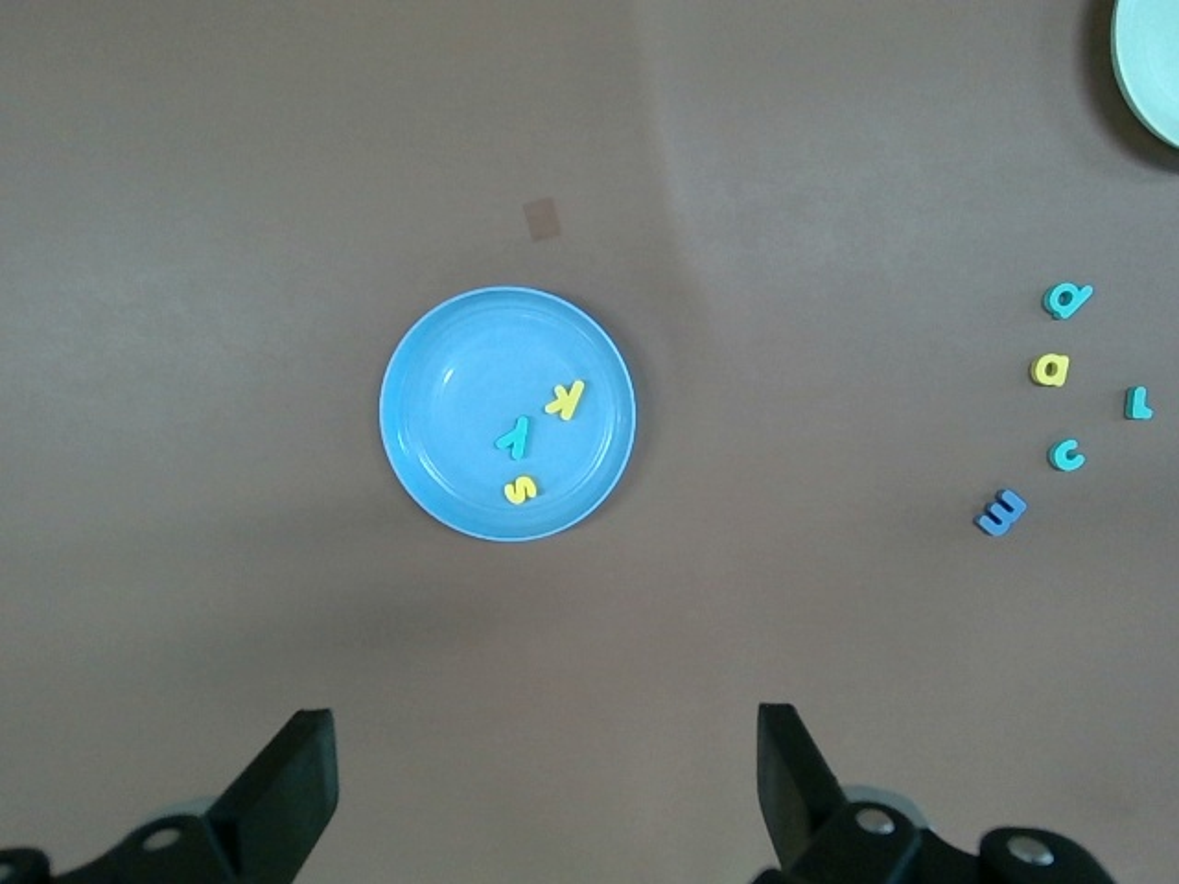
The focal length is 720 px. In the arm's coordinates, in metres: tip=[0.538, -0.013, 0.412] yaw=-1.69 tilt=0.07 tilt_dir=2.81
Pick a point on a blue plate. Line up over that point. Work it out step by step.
Blue plate: at (472, 422)
Spot straight below the gripper: (590, 444)
Offset right in the image ≈ -0.095 m
Offset up in the image ≈ 0.020 m
Image right, in the arm's axes = (cos(yaw), sin(yaw)) = (cos(-1.69), sin(-1.69)) = (-0.119, -0.993)
Image up, in the arm's axes = (-sin(yaw), cos(yaw)) = (0.993, -0.119)
Move = offset right · image right + offset up · image up = -0.095 · (-0.119, -0.993) + 0.020 · (0.993, -0.119) = (0.031, 0.092) m
New position = tip + move = (0.538, -0.013) + (0.031, 0.092) = (0.569, 0.079) m
Distance to move = √(0.031² + 0.092²) = 0.097 m
Lined up already (within 0.02 m)? 0.097 ≥ 0.02, so no
